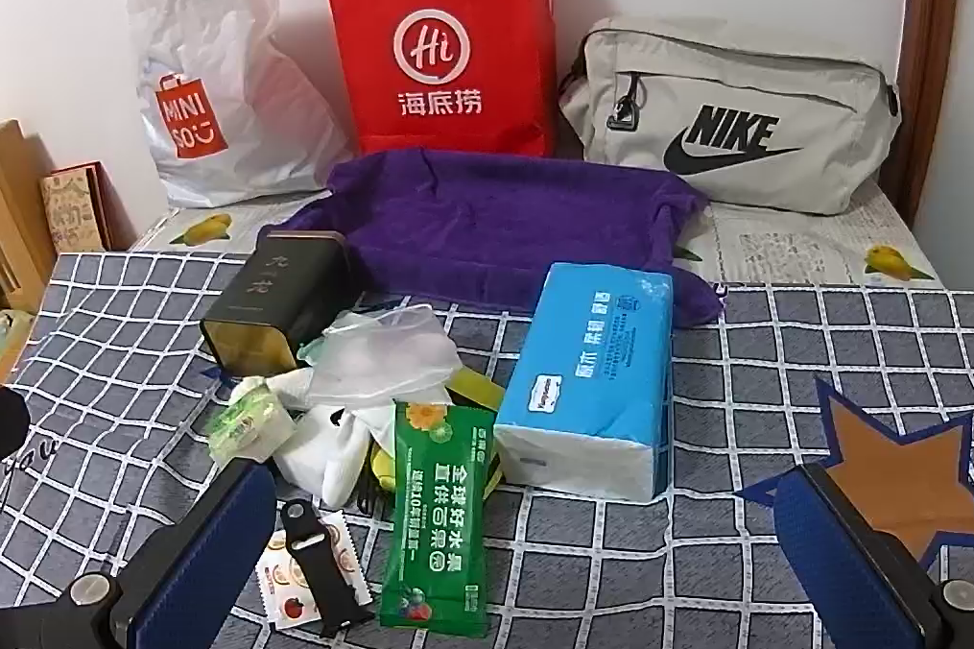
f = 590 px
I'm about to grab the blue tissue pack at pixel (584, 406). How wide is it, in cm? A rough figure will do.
9 cm
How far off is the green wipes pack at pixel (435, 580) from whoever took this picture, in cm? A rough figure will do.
28 cm
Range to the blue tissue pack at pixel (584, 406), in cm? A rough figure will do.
32 cm
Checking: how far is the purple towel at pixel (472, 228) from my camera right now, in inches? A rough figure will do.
22 in
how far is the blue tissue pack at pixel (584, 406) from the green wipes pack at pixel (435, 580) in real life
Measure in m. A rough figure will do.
0.12 m
